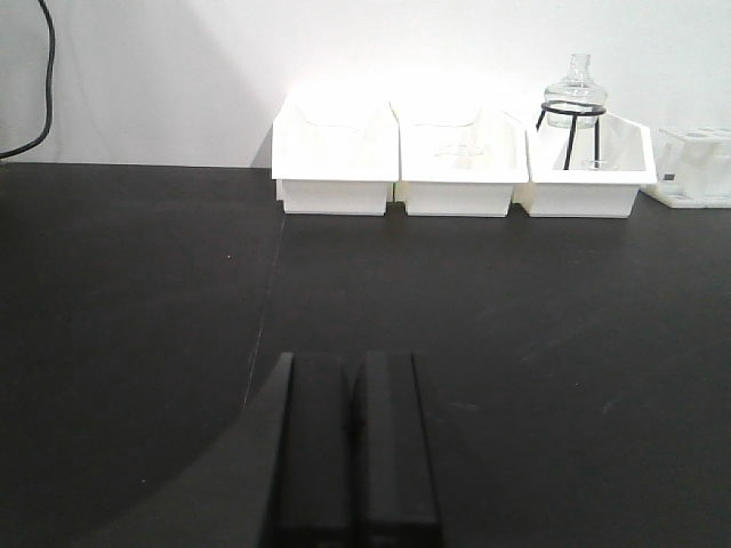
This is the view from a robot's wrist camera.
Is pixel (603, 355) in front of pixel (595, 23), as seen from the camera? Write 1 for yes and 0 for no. 1
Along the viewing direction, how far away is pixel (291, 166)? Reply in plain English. From where the picture was taken, pixel (291, 166) is about 26.5 in away.
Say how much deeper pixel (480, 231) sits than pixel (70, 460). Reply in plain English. Along the depth axis, pixel (480, 231) lies beyond pixel (70, 460) by 13.5 in.
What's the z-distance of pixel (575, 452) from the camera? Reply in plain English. Looking through the camera, pixel (575, 452) is about 13.8 in away.
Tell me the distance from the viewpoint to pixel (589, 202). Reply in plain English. Measured from the camera, pixel (589, 202) is 27.9 in away.
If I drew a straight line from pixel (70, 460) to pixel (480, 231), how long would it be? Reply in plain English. The vector from pixel (70, 460) to pixel (480, 231) has a length of 19.2 in.
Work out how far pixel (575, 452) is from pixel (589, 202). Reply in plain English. The direct distance between pixel (575, 452) and pixel (589, 202) works out to 17.1 in.
